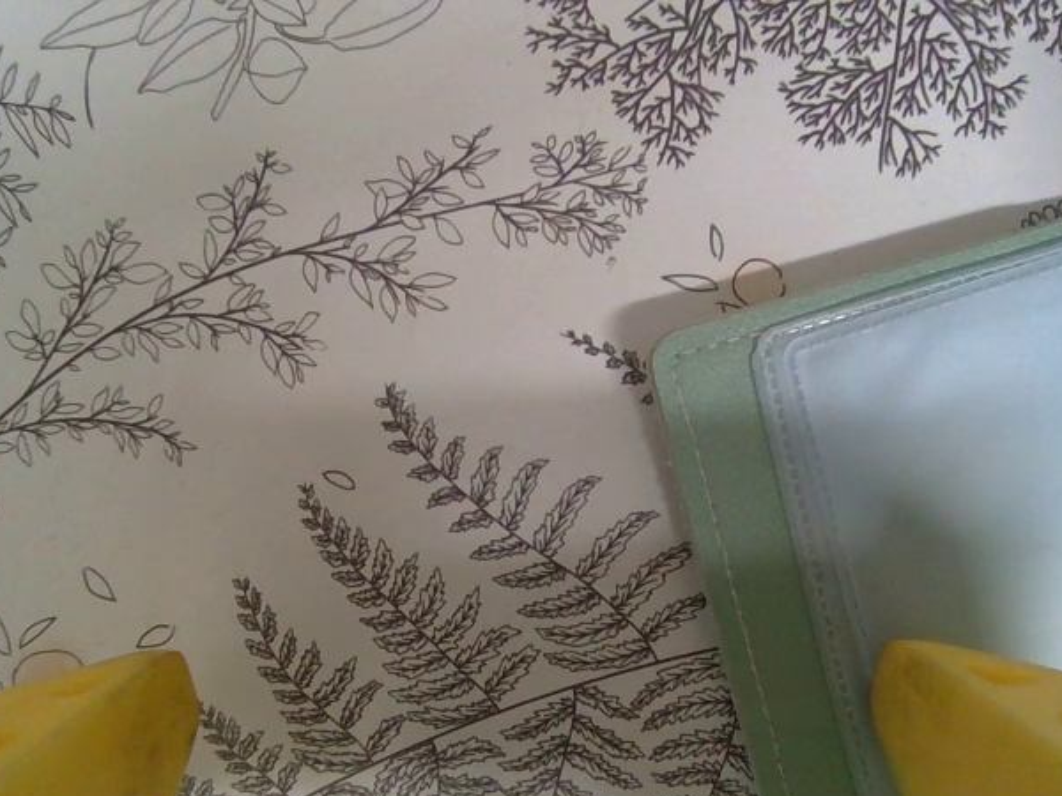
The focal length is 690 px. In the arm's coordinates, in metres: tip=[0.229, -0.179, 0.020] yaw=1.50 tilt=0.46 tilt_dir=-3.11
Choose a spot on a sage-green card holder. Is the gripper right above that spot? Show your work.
Sage-green card holder: pixel (875, 432)
Spot straight below the gripper: (537, 655)
Error right in the image ≈ 0.047 m
Error up in the image ≈ 0.033 m
Image right, in the arm's axes = (cos(yaw), sin(yaw)) = (cos(1.50), sin(1.50)) = (0.071, 0.997)
Image up, in the arm's axes = (-sin(yaw), cos(yaw)) = (-0.997, 0.071)
Move = error right × image right + error up × image up = 0.047 × (0.071, 0.997) + 0.033 × (-0.997, 0.071) = (-0.030, 0.049) m
Goal = tip + move = (0.229, -0.179) + (-0.030, 0.049) = (0.199, -0.130) m
Length of the move = √((-0.030)² + 0.049²) = 0.057 m
Lined up (within 0.02 m)? 0.057 ≥ 0.02, so no
